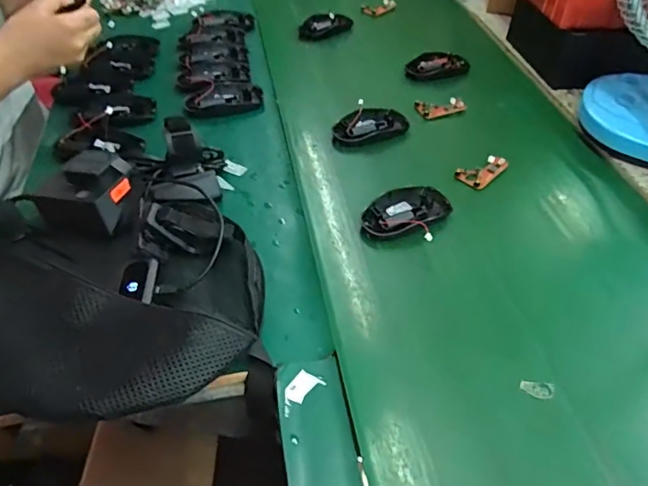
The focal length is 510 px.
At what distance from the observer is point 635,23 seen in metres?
0.597

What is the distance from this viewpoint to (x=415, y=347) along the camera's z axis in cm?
45.3

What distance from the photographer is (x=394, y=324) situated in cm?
46.9

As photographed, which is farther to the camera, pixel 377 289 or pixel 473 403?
pixel 377 289

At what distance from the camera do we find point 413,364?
0.443 meters

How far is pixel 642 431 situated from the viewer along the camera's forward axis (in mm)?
381

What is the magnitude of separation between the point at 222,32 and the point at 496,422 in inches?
28.79

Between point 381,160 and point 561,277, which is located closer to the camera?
point 561,277

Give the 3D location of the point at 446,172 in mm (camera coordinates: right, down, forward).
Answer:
(151, -87, 616)

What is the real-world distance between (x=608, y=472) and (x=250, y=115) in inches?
22.27

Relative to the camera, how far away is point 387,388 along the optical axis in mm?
424

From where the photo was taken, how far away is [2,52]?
0.630 metres

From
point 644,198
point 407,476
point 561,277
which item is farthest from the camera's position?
point 644,198

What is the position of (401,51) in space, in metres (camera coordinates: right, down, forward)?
(0.133, -0.324, 0.851)

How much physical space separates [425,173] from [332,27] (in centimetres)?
40.4

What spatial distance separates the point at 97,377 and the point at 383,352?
236 mm

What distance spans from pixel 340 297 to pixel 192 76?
1.439ft

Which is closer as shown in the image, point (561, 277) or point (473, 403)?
point (473, 403)

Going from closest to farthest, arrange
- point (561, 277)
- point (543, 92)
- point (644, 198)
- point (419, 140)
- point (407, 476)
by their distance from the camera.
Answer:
point (407, 476), point (561, 277), point (644, 198), point (419, 140), point (543, 92)

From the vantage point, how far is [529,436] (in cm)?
39.4

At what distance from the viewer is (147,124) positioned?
67.1 cm

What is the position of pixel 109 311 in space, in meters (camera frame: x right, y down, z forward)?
(-0.177, 0.056, 0.437)

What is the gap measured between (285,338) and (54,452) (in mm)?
956
